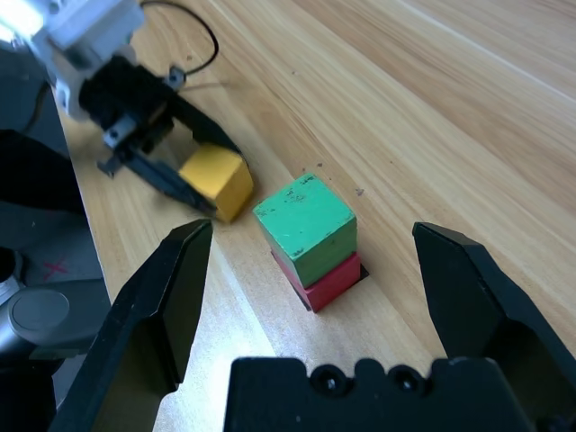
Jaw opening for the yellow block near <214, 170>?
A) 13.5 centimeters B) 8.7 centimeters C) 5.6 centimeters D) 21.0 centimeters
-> C) 5.6 centimeters
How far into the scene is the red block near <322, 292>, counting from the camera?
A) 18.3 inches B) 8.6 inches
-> B) 8.6 inches
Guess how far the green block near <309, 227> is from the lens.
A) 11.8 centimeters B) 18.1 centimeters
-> B) 18.1 centimeters
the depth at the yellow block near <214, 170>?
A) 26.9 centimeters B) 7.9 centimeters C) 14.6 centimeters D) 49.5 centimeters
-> A) 26.9 centimeters
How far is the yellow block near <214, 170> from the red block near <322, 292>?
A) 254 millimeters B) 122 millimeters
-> B) 122 millimeters
